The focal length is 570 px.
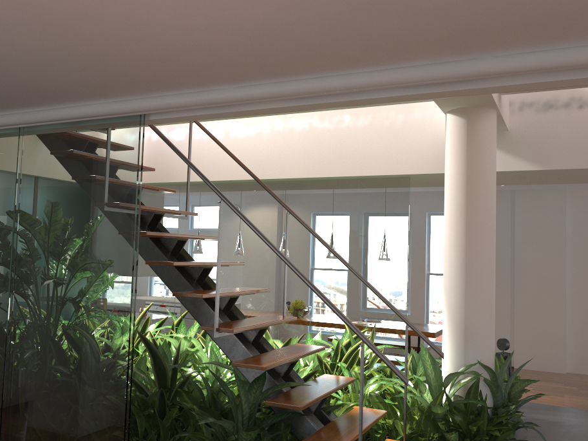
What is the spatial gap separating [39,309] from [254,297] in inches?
97.4

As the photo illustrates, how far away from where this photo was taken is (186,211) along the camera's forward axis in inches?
153

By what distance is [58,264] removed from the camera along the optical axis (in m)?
3.16

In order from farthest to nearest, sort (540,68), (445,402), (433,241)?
1. (433,241)
2. (445,402)
3. (540,68)

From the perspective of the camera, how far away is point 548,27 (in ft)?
6.15

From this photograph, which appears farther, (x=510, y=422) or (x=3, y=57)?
(x=510, y=422)

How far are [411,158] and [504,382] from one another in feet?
6.08

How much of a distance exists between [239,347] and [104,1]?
202cm

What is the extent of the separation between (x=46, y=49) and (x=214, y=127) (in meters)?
3.38

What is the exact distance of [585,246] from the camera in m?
8.35

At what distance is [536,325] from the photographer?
8449 mm

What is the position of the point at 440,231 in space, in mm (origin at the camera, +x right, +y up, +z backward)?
(2389, -178, -9379)

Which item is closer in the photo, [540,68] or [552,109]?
[540,68]

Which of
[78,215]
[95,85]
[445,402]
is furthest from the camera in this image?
[445,402]

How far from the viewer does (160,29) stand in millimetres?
1976

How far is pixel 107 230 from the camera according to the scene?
9.91ft

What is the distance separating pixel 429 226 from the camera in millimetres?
9441

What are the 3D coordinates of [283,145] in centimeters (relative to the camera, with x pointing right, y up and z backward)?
(-10, 69, -523)

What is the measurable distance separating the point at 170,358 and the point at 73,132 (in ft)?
5.32

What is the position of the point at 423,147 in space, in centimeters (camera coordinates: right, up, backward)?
(106, 60, -467)

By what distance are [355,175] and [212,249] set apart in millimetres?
1676

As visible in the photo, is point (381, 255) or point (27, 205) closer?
point (27, 205)

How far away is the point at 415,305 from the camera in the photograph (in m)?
9.36
